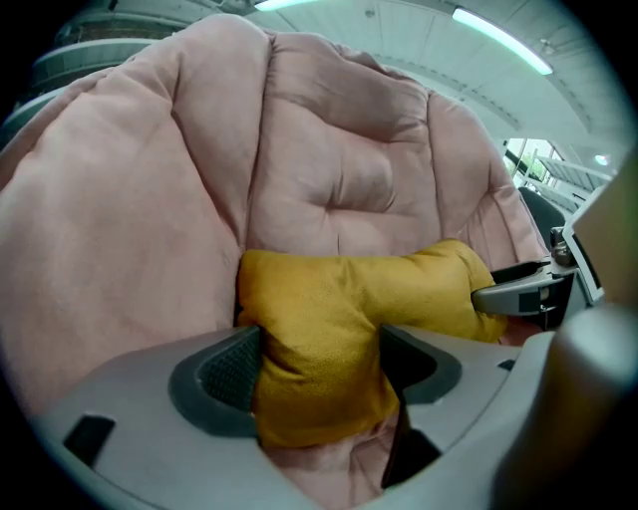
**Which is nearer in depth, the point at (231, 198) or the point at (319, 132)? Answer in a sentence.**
Checking the point at (231, 198) against the point at (319, 132), the one with less depth is the point at (231, 198).

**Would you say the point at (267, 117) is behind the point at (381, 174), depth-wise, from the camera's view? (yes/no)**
no

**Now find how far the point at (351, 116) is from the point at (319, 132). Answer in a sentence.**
In the real scene, the point at (319, 132) and the point at (351, 116) are separated by 7.4 cm, point to point.

